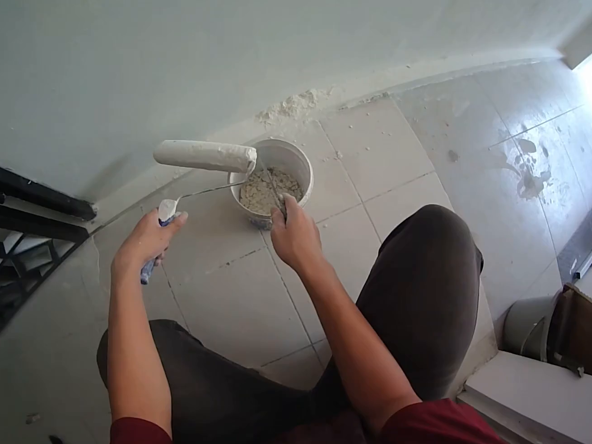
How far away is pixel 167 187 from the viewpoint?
0.73 m

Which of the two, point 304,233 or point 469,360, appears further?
point 469,360

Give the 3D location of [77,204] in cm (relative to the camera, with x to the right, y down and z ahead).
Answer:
(-59.9, -6.0, 59.3)

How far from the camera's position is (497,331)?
0.76 meters

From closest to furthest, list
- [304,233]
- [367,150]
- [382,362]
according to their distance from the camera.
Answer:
[382,362]
[304,233]
[367,150]

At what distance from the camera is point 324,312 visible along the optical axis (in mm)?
373

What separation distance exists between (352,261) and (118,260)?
1.882 feet

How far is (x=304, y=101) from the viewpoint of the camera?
2.617 feet

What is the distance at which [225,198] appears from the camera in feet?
2.55

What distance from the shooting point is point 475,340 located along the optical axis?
0.71 metres

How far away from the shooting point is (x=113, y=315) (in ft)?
1.01

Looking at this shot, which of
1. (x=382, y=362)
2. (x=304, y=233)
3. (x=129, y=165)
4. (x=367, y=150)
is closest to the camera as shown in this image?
(x=382, y=362)

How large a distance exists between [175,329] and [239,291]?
0.29 metres

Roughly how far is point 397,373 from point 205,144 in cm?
53.4

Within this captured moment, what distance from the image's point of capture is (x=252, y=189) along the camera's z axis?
749mm

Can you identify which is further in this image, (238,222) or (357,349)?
(238,222)

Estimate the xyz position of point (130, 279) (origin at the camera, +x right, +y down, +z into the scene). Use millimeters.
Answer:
(-231, 78, 334)

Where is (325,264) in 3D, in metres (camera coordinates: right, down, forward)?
(0.043, 0.061, 0.399)

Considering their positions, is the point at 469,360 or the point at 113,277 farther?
the point at 469,360

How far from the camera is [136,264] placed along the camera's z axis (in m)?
0.35

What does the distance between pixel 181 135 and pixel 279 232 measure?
48.6 centimetres

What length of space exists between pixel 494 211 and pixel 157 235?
102.3 cm

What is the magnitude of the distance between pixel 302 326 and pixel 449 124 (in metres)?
0.91
